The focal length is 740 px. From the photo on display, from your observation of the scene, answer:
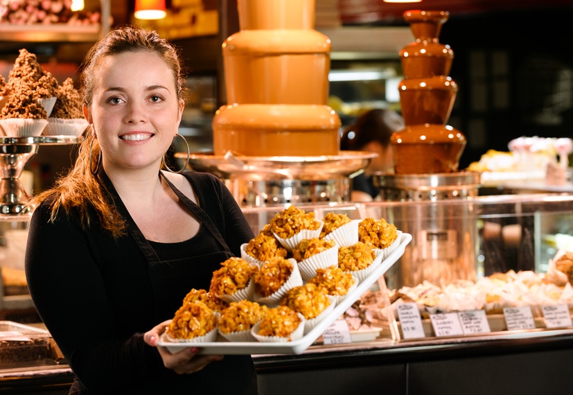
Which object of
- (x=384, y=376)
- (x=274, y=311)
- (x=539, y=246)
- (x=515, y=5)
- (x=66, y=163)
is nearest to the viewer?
(x=274, y=311)

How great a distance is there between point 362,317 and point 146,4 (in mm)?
2945

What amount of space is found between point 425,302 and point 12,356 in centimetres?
139

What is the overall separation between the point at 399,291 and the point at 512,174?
4.82m

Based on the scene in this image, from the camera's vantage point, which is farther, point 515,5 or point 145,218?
point 515,5

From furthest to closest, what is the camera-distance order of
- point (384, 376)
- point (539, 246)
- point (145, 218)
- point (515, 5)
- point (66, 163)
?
point (515, 5) > point (66, 163) > point (539, 246) > point (384, 376) > point (145, 218)

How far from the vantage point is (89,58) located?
1.74 m

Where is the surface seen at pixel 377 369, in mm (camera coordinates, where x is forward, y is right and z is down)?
(2488, 306, 574)

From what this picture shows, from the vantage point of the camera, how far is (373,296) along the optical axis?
8.82 feet

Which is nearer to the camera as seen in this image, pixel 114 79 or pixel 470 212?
pixel 114 79

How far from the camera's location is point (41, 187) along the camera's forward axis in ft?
19.5

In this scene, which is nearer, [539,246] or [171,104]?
[171,104]

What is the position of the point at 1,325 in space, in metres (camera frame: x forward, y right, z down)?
(2.34, -0.90, 0.40)

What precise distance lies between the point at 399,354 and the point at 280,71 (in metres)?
1.07

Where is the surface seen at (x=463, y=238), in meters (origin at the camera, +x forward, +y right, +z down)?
(2.88, 0.69, 0.16)

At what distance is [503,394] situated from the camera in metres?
2.62

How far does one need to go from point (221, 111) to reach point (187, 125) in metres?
3.92

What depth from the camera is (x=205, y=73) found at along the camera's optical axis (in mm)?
6297

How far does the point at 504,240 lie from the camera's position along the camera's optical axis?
295 cm

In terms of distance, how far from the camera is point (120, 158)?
63.9 inches

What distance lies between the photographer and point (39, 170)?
5832 mm

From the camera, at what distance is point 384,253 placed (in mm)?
1774

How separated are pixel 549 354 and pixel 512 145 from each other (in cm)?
534
